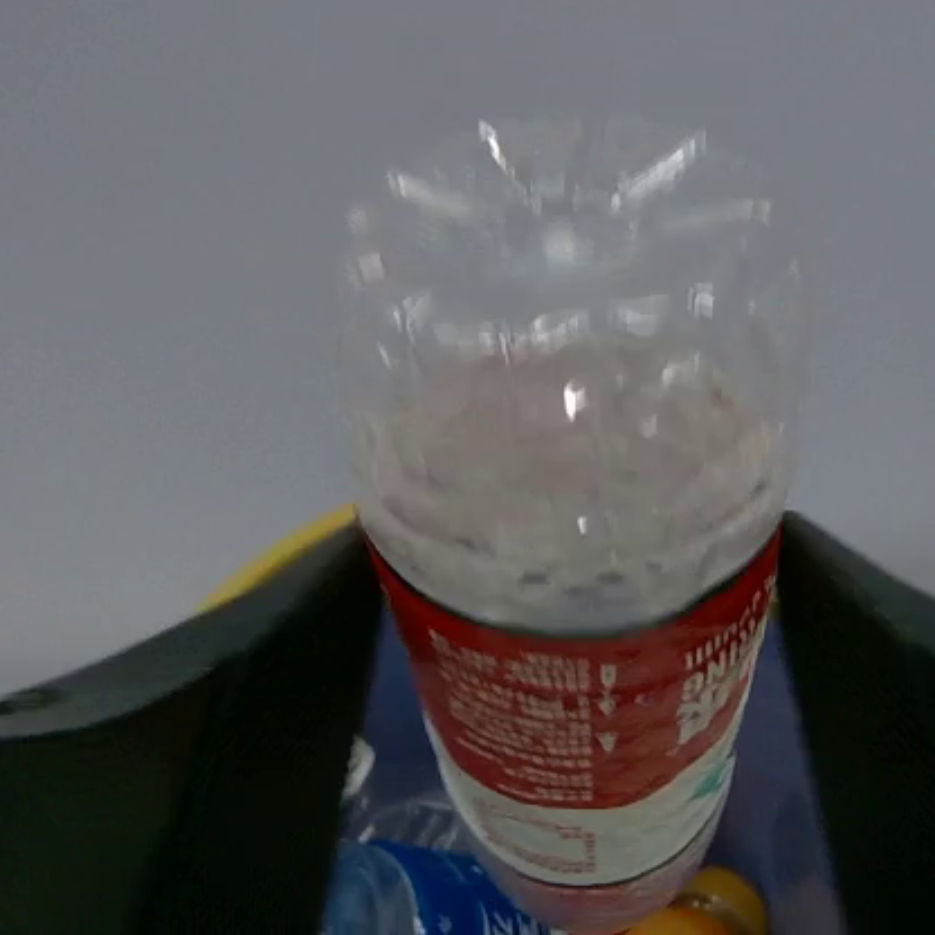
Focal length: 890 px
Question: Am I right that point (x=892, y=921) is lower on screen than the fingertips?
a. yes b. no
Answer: a

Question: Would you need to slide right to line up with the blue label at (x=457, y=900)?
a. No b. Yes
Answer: a

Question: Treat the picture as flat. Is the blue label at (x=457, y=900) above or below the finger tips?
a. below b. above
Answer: a

